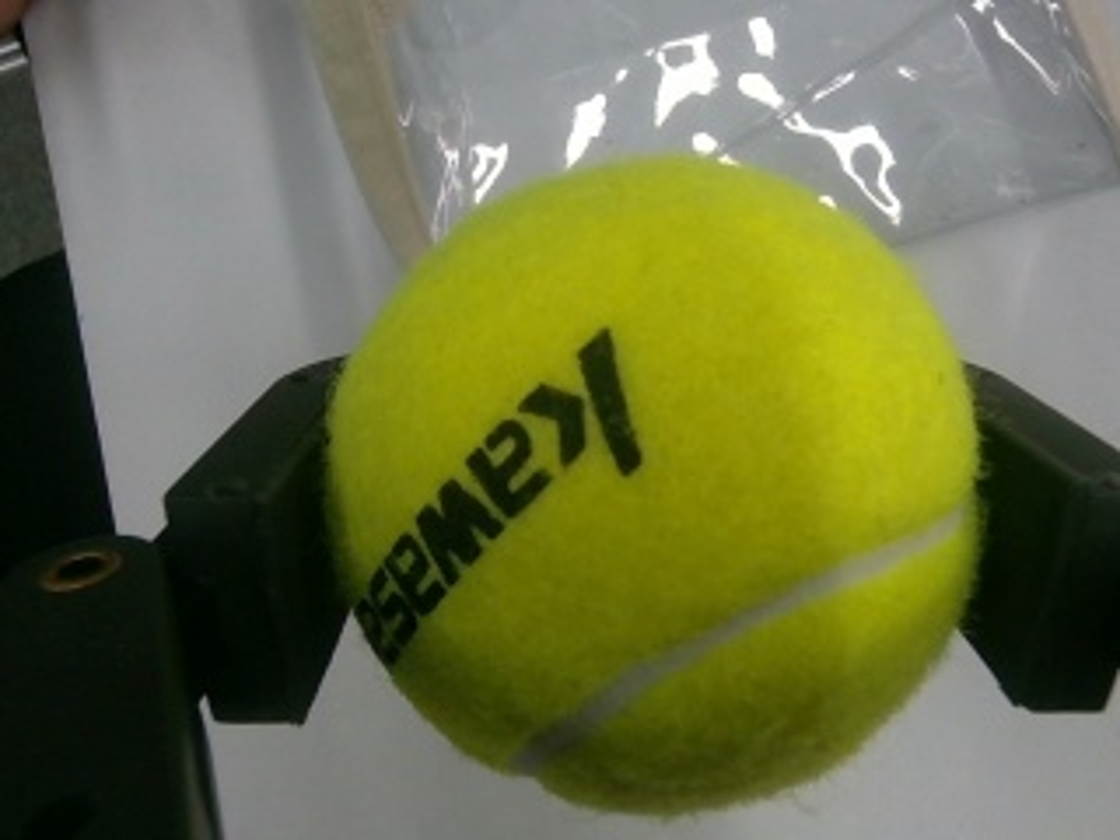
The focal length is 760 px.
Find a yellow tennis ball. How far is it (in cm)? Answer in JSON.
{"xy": [652, 488], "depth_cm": 6.2}
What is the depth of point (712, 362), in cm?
6.3
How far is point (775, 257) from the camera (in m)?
0.07
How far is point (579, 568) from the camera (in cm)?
6.4
